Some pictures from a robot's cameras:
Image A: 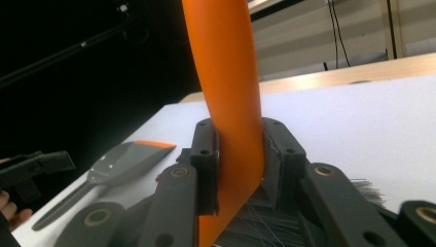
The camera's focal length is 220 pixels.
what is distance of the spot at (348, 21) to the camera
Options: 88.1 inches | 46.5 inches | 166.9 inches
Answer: 46.5 inches
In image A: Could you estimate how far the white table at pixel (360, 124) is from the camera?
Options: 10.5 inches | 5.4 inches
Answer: 10.5 inches
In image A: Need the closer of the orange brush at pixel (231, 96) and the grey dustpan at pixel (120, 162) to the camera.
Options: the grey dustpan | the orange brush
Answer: the orange brush
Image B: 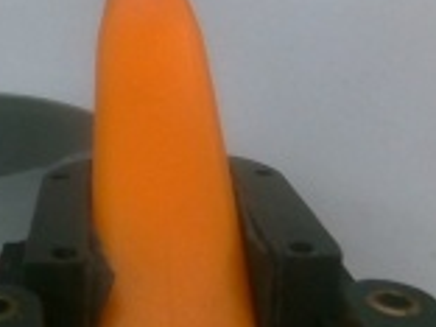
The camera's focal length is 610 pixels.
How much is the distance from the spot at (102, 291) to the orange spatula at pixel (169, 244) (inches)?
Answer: 0.5 inches
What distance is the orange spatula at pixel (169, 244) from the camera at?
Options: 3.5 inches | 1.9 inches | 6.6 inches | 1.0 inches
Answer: 3.5 inches
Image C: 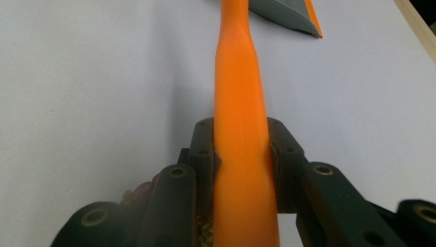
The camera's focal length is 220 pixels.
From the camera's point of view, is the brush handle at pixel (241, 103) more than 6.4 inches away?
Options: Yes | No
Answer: No
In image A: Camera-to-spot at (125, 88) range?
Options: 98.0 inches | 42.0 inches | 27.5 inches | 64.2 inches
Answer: 42.0 inches
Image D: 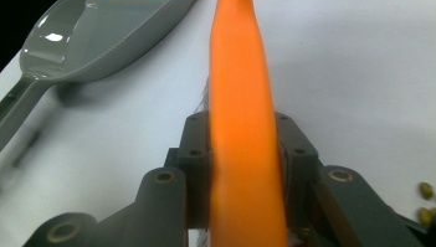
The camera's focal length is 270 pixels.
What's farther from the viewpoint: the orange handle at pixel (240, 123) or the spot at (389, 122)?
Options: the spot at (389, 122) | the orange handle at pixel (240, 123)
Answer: the spot at (389, 122)
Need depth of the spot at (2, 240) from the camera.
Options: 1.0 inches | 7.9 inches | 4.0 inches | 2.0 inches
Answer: 7.9 inches
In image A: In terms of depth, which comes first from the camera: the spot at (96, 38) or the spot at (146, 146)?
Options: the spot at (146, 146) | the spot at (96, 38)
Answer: the spot at (146, 146)
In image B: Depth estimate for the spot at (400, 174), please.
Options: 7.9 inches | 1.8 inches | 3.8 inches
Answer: 7.9 inches
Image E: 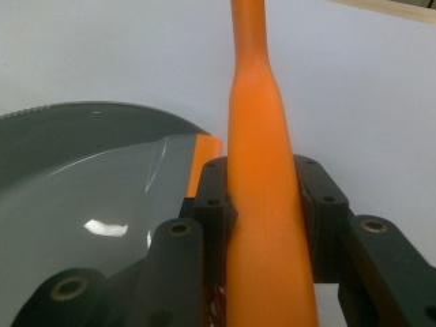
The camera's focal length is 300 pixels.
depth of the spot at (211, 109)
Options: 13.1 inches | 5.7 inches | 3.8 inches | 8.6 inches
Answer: 8.6 inches
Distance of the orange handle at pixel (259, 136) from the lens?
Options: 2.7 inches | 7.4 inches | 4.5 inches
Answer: 4.5 inches
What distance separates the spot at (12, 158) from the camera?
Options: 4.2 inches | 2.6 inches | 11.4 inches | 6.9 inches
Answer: 6.9 inches
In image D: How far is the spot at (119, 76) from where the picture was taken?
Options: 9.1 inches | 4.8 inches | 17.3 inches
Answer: 9.1 inches
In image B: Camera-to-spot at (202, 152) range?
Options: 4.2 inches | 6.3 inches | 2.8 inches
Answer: 4.2 inches
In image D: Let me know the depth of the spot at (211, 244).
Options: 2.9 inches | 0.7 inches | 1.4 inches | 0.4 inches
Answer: 2.9 inches
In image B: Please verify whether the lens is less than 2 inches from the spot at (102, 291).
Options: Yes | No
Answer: No
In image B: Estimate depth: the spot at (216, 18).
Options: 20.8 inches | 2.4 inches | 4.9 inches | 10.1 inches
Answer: 10.1 inches
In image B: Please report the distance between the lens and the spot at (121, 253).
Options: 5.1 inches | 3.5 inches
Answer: 3.5 inches
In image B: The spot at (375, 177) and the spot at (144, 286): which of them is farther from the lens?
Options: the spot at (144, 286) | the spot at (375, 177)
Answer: the spot at (375, 177)
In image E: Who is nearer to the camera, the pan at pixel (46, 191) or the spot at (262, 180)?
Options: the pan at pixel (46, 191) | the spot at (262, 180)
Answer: the spot at (262, 180)
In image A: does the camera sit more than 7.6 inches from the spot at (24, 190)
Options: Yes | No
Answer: Yes
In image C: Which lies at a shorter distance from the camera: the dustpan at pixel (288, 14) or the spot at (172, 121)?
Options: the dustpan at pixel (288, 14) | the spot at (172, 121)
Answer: the spot at (172, 121)
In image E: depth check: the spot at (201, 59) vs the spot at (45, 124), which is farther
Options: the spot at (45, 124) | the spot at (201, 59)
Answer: the spot at (201, 59)
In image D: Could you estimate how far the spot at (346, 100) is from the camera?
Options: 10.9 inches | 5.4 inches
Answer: 5.4 inches
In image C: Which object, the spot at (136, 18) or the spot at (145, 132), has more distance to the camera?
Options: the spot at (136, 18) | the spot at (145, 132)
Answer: the spot at (136, 18)
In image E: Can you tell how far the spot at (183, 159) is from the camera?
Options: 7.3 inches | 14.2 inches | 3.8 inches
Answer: 7.3 inches
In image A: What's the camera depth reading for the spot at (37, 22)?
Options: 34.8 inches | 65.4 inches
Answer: 34.8 inches
